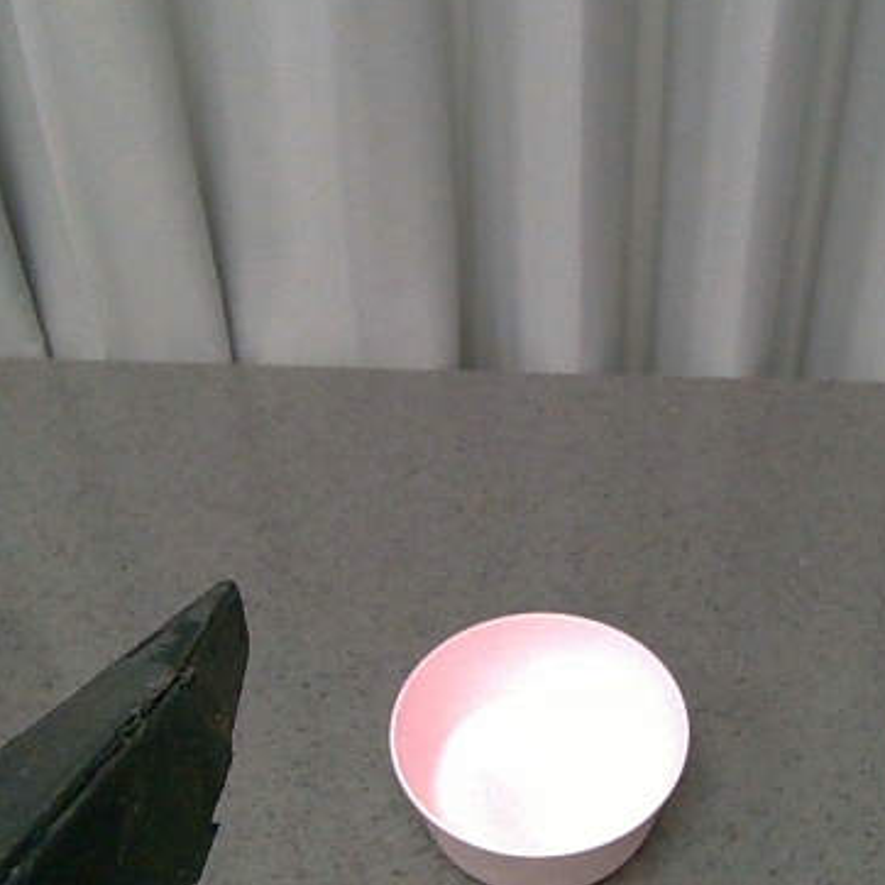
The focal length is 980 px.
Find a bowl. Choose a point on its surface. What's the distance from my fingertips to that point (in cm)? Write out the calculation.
Where the fingertips would meet: pixel (622, 607), depth ≈ 10.0 cm
Bowl: pixel (541, 749), depth ≈ 43.9 cm
Ahead = object depth − fingertip depth = 43.9 − 10.0 = 33.9 cm
Right of the fingertips ≈ -1.0 cm
Down from the fingertips ≈ 14.1 cm
Distance = √(ahead² + right² + down²) = √(33.9² + (-1.0)² + 14.1²) = 36.7 cm
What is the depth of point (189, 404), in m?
0.705
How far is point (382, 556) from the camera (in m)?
0.561
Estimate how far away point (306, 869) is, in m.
0.394
